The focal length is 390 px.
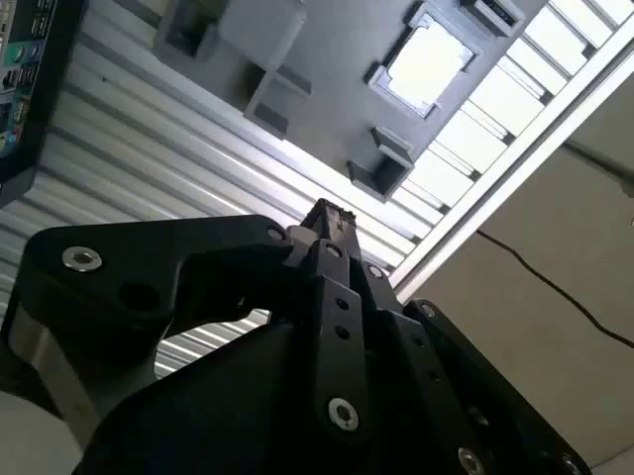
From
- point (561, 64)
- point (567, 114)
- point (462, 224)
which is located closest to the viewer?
point (561, 64)

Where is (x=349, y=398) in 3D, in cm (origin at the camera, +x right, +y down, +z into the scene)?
(0.6, 2.8, 6.7)

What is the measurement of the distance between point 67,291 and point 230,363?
30 millimetres

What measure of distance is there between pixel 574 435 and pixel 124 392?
257.1 cm

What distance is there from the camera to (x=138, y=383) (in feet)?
0.221

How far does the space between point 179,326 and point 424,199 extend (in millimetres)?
299

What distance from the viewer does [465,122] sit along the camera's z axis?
12.55 inches

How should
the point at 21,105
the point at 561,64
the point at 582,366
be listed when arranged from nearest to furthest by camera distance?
the point at 21,105
the point at 561,64
the point at 582,366

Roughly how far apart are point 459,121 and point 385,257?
0.143 meters

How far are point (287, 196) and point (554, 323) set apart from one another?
1570 mm

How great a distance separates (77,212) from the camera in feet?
1.169

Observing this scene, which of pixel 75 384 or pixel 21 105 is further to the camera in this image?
pixel 21 105

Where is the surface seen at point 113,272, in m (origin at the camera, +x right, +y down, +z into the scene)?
(-0.037, 0.007, 0.071)

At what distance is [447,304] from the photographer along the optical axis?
1491 mm

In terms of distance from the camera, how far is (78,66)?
0.956ft

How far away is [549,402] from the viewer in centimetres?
183.6

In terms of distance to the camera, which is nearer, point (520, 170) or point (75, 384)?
point (75, 384)

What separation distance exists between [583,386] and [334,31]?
6.820 ft

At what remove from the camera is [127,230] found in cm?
8.3

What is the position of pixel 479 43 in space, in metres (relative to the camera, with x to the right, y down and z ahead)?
(0.118, -0.140, 0.281)

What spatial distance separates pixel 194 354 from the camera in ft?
1.498

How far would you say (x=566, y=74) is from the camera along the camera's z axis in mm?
301

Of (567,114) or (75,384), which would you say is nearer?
(75,384)
